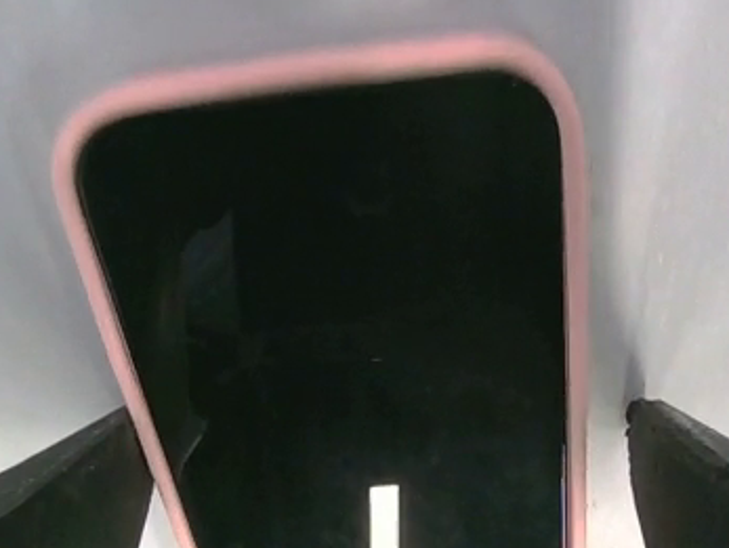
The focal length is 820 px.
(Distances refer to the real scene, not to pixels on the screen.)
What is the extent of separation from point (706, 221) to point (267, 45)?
75 mm

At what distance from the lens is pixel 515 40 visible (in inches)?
4.75

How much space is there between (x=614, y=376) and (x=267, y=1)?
0.288 ft

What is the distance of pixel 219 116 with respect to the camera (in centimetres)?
11.9

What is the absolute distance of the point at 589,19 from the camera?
0.391 feet

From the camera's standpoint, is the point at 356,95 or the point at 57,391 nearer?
the point at 356,95

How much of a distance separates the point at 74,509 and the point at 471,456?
0.225 ft

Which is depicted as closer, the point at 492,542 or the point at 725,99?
the point at 725,99

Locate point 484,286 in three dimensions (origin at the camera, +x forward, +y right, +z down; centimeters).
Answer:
(13.1, 1.9, 0.2)

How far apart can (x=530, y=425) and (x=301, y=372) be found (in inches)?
1.64

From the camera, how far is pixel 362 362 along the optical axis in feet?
0.449

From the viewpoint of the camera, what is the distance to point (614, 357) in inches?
5.75

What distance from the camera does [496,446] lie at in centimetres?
14.6

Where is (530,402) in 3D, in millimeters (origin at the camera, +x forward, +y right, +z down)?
(141, 29, 22)

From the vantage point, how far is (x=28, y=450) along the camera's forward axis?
6.21 inches

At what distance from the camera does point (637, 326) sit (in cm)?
14.3

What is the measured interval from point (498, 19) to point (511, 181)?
2.3 centimetres

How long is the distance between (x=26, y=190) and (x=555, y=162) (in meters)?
0.083

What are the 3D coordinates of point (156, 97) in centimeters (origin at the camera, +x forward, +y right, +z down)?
(12.3, -3.0, -2.6)

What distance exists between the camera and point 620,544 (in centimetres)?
16.7
